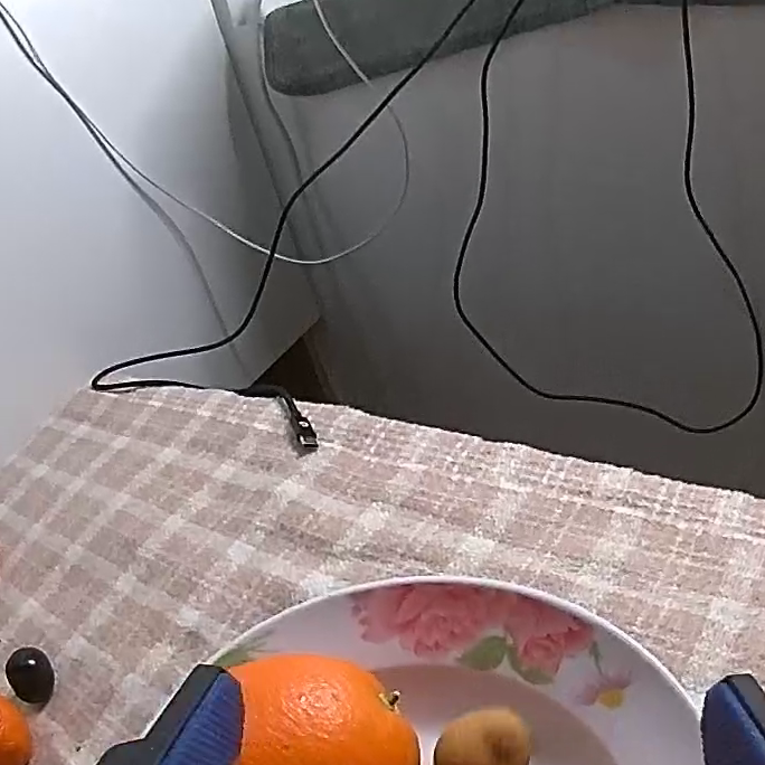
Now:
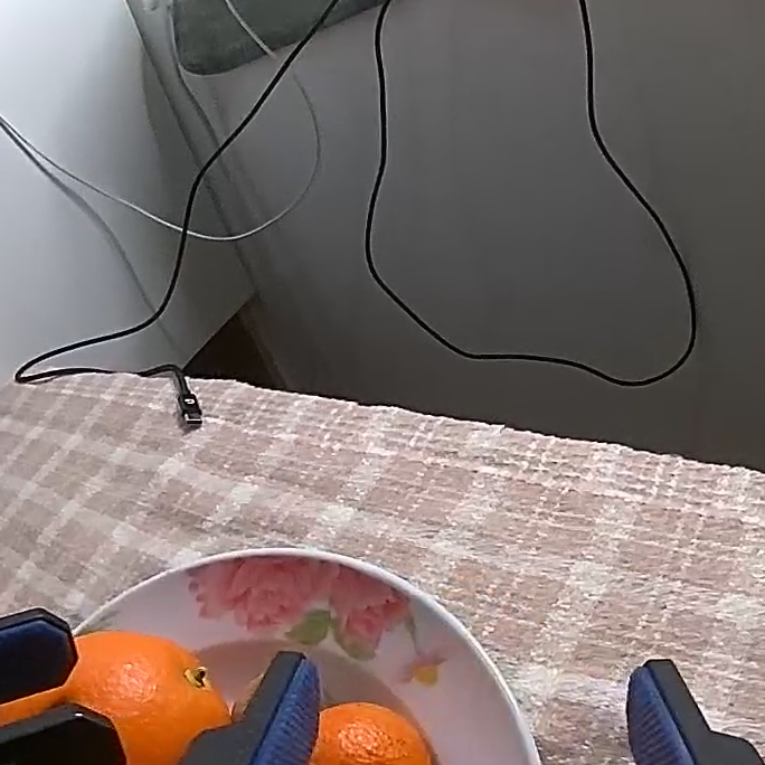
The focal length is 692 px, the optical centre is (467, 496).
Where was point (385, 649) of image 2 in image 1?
[565, 674]
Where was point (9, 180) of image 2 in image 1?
[93, 183]
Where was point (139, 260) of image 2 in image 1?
[216, 277]
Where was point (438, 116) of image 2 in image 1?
[533, 160]
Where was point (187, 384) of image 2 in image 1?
[296, 406]
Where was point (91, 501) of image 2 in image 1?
[197, 517]
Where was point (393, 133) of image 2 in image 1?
[484, 172]
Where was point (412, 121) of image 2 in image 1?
[505, 162]
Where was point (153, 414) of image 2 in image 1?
[260, 433]
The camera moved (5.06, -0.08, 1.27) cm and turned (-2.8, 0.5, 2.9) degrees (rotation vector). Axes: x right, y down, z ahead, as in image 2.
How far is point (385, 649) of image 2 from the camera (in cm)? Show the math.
In image 1: (565, 674)
Lens distortion: small
Without the rotation = (565, 674) rotated by (2.8, -0.5, -2.9) degrees = (566, 633)
Shift in x = 566 − 385 = 181 px
Pixels from centre = 566 − 467 = 99 px
Depth = (focal length × move right − pixels from centre × move ahead) / shift = (692 × 5.06 − 99 × 1.27) / 181 = (3501.52 − 125.73) / 181 = 3375.79 / 181 = 18.7 cm
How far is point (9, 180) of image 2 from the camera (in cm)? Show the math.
In image 1: (93, 183)
Lens distortion: too large to triangulate
Estimated depth ≈ 40.1 cm
